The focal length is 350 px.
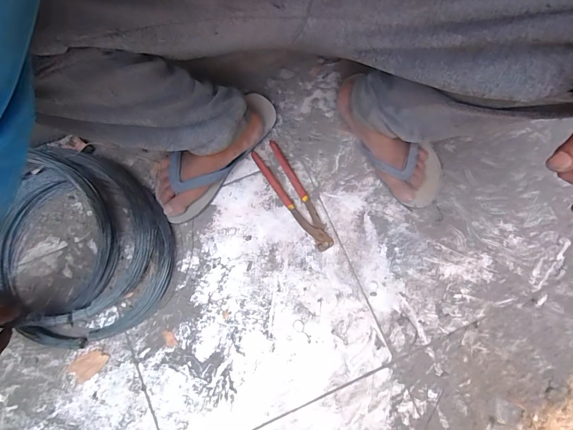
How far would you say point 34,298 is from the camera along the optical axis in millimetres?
561

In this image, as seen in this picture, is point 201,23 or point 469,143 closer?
point 201,23

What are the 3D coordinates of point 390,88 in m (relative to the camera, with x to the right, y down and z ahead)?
(0.153, -0.187, 0.520)

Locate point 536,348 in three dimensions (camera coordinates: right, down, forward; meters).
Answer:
(0.428, 0.229, 0.612)

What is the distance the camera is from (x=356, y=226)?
0.639 m

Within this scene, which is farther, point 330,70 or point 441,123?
point 330,70

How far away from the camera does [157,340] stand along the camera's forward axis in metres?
0.571

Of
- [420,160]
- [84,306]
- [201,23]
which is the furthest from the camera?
[420,160]

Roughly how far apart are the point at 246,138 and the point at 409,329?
428 mm

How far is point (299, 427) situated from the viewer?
0.560m

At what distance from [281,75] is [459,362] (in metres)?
0.609

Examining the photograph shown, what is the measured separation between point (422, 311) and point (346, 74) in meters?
0.459

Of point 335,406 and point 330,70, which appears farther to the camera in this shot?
point 330,70

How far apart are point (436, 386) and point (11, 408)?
681 millimetres

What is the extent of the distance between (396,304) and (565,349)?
0.971 ft

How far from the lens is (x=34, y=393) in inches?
21.10

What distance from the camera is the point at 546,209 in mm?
670

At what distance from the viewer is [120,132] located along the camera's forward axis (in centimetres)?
45.4

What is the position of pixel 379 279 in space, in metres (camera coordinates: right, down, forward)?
(0.164, 0.115, 0.621)

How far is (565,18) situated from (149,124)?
1.419 feet

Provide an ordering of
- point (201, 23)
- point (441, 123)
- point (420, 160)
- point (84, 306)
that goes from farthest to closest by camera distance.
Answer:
point (420, 160)
point (84, 306)
point (441, 123)
point (201, 23)

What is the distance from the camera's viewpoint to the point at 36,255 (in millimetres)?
577

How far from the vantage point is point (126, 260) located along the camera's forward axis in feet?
1.944
